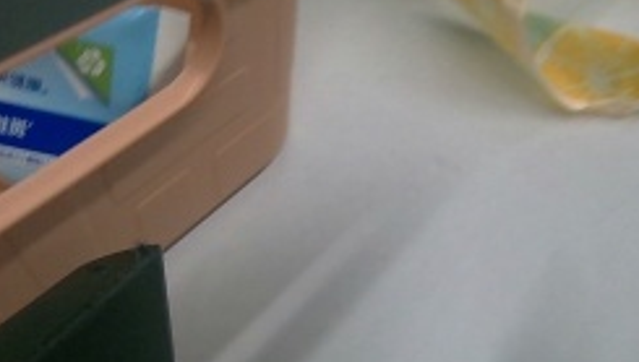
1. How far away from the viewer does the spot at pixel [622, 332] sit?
15 cm
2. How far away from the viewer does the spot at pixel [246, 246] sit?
16 cm
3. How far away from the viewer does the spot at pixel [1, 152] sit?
15 cm
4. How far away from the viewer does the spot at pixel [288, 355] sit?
14 cm
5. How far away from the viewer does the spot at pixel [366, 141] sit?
19 cm
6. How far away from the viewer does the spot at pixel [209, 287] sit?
15 cm
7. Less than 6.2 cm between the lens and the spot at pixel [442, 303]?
nope
